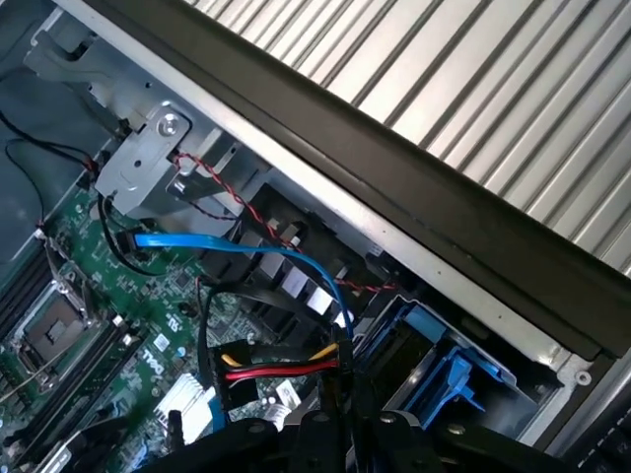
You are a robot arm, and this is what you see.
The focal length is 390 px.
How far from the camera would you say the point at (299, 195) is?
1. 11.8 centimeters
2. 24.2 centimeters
2
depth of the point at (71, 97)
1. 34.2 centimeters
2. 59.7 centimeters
1
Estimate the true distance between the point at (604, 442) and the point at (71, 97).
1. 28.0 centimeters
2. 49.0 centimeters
2
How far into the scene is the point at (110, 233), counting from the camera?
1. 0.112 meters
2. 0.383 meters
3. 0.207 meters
2
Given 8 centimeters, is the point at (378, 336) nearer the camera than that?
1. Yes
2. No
2
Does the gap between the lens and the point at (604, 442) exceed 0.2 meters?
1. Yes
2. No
1
